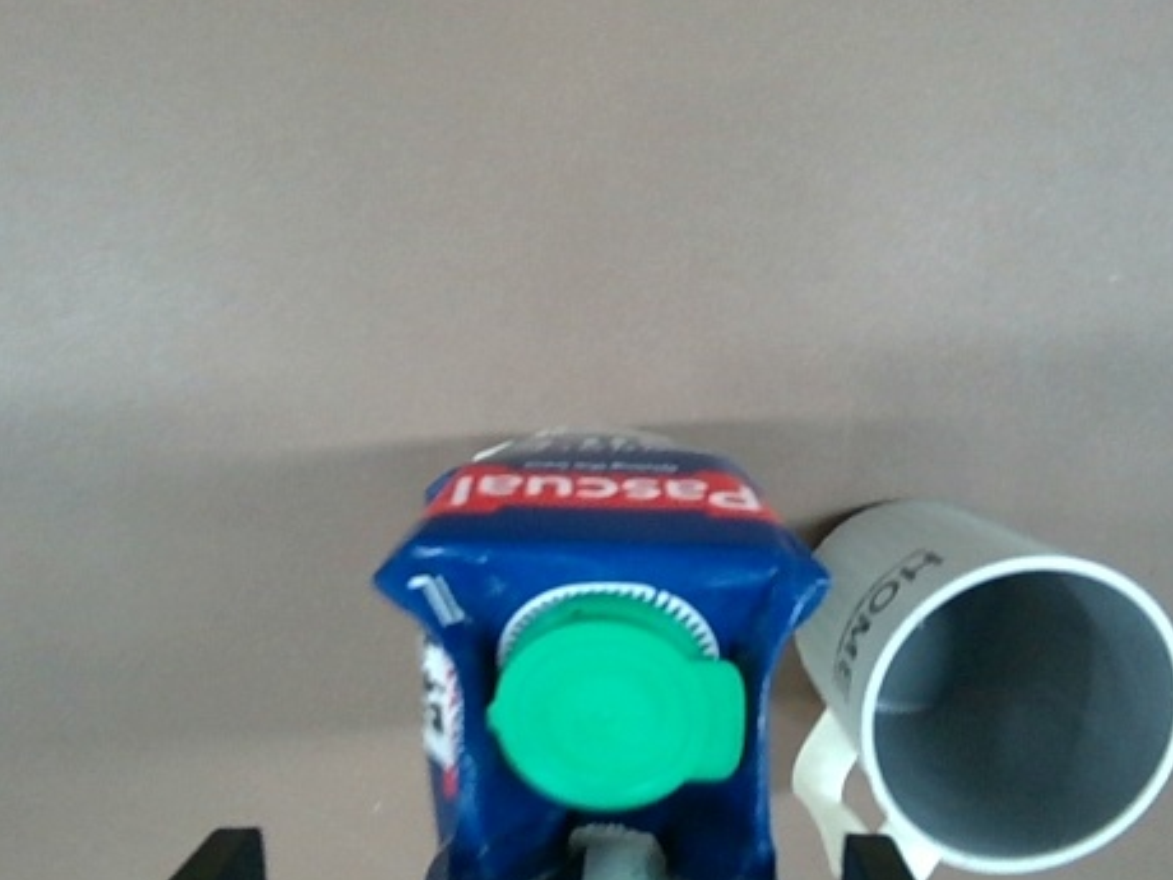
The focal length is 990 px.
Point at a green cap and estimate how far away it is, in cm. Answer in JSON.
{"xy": [615, 712], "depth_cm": 13.5}
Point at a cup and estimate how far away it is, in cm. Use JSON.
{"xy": [1000, 679], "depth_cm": 32.3}
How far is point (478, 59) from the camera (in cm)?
29.8
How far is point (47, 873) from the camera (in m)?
0.342
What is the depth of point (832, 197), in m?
0.309
